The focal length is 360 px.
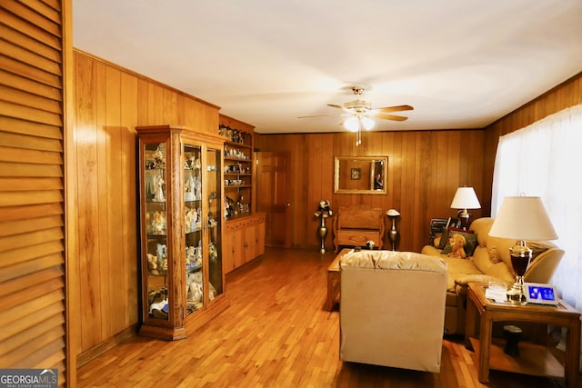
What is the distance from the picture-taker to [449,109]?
4730mm

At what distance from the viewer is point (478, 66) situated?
116 inches

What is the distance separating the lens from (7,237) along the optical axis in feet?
3.12

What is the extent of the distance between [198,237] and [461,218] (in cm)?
420

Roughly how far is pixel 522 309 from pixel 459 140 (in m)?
4.63

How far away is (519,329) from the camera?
107 inches

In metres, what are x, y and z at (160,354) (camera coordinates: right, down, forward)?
(-1.06, 1.31, 2.91)

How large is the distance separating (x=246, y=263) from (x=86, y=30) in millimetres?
4202

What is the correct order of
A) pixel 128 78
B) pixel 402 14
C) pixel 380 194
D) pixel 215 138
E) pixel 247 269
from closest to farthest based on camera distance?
pixel 402 14 → pixel 128 78 → pixel 215 138 → pixel 247 269 → pixel 380 194

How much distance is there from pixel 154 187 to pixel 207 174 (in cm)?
57

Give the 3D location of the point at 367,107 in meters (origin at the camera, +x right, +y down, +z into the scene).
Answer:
(0.79, -0.89, 3.69)

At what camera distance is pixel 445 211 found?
6.58 m

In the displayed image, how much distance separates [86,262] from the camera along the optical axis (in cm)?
278

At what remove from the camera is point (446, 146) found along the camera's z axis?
6.50 meters

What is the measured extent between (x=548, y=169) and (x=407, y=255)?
220 centimetres

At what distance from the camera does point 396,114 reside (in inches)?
202

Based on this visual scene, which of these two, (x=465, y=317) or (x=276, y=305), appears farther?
(x=276, y=305)

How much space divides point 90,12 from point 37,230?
157 centimetres

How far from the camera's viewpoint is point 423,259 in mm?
2383

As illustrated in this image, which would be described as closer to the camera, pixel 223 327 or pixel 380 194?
pixel 223 327

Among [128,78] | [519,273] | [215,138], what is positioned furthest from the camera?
[215,138]

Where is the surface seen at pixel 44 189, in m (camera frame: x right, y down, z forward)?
(-0.73, -0.01, 1.06)

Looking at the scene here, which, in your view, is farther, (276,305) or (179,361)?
(276,305)
